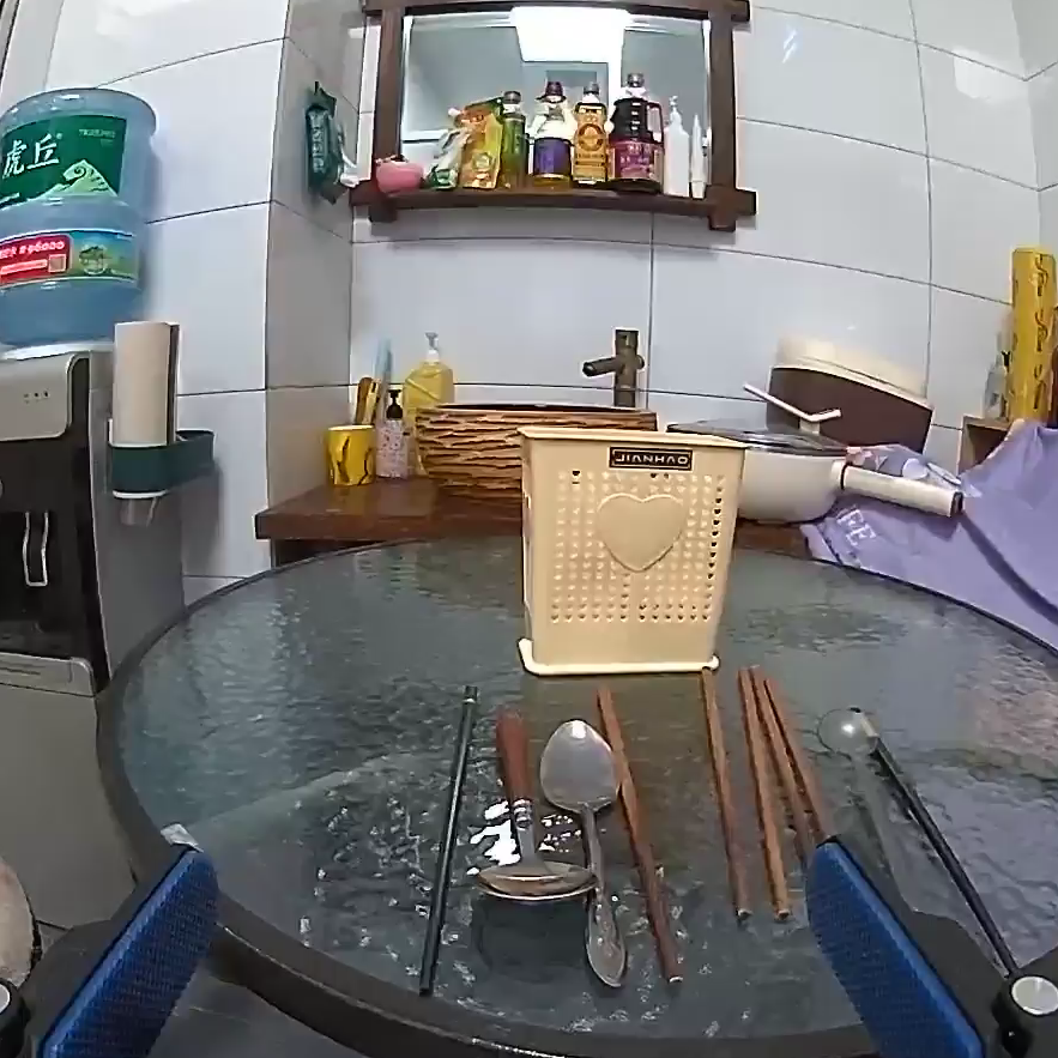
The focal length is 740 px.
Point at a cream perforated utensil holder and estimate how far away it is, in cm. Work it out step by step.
Position in the image: (624, 517)
Endpoints: (631, 672), (633, 433)
Size in pixels = √((633 − 631)² + (672 − 433)²) = 239 px
True size ≈ 15.7 cm
Depth = focal length × true size / size in pixels = 740 × 15.7 / 239 = 48.6 cm
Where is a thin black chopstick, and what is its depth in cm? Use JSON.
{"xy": [465, 727], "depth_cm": 40.6}
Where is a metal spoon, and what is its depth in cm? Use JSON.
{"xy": [578, 766], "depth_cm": 34.3}
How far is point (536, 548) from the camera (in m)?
0.46
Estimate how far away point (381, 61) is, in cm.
114.4
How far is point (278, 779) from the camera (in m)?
0.35
